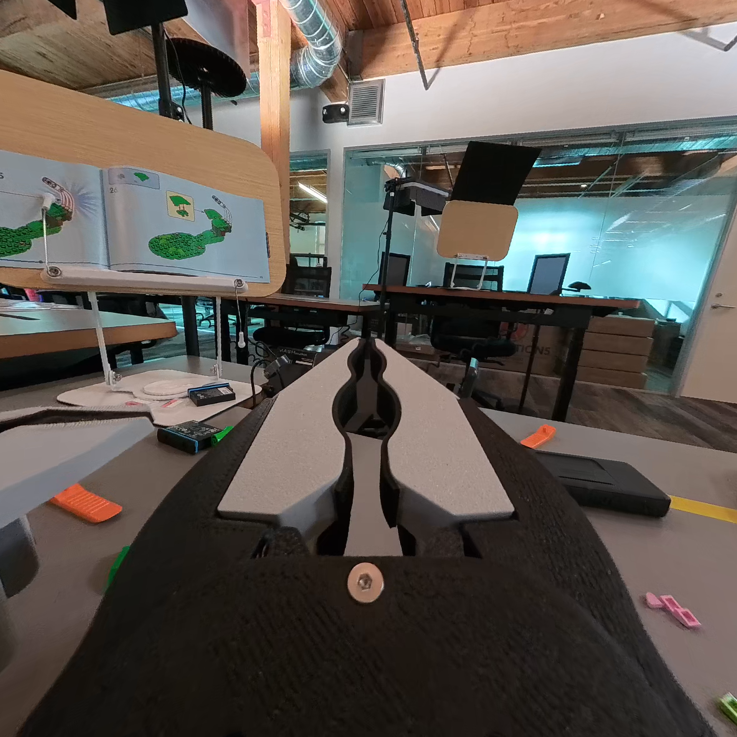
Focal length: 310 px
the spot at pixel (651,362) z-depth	3.20 m
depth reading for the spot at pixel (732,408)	2.84 m
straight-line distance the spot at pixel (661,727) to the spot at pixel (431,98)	4.33 m
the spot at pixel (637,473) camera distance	0.29 m
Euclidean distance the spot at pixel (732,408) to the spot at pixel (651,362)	0.70 m
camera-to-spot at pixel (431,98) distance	3.22 m
